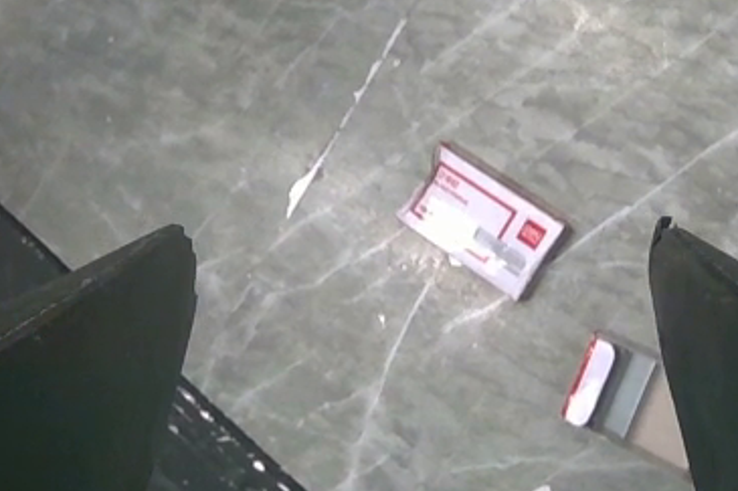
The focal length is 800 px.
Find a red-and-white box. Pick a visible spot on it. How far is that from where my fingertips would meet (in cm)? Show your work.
Where the fingertips would meet: pixel (421, 242), depth ≈ 14.9 cm
Red-and-white box: pixel (468, 209), depth ≈ 34.7 cm
Forward = object depth − fingertip depth = 34.7 − 14.9 = 19.8 cm
Right of the fingertips ≈ 1.3 cm
Down from the fingertips ≈ 1.0 cm
Total distance = √(forward² + right² + down²) = √(19.8² + 1.3² + 1.0²) = 19.9 cm
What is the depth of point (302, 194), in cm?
38.9
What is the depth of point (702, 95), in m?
0.329
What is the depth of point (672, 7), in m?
0.336
